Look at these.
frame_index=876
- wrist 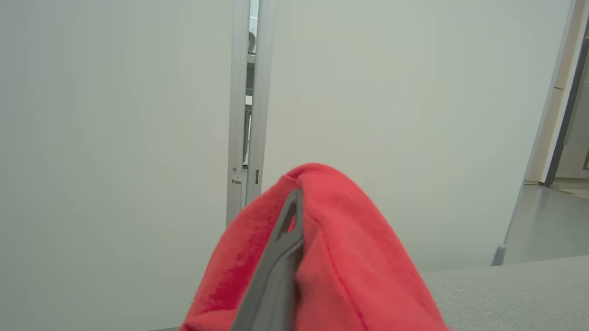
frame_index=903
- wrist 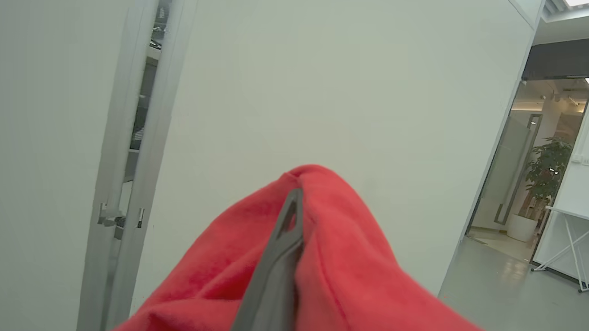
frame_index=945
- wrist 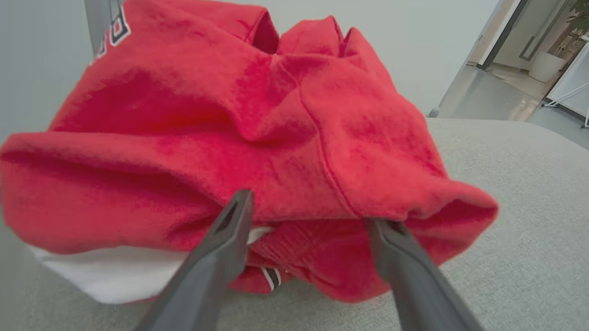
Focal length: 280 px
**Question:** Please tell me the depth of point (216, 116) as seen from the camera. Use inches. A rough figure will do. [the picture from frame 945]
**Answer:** 5in.

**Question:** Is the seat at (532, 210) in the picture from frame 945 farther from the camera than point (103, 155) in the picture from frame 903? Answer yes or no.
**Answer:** No.

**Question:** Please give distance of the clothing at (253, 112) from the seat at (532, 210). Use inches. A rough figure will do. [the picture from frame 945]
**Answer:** 14in.

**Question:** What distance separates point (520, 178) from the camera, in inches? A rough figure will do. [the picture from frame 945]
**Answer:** 15in.

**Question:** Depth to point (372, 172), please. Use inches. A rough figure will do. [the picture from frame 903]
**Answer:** 27in.

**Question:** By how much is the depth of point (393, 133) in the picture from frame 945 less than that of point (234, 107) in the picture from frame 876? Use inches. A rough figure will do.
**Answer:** 21in.

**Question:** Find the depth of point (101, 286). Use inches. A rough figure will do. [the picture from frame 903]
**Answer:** 18in.

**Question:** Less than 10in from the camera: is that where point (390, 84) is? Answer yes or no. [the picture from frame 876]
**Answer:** No.

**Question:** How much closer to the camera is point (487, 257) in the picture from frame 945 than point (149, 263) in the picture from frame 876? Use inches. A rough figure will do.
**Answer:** 16in.

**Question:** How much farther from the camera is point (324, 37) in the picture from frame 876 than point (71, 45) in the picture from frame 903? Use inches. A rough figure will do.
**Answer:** 10in.

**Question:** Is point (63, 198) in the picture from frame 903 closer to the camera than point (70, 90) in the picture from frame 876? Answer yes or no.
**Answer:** Yes.

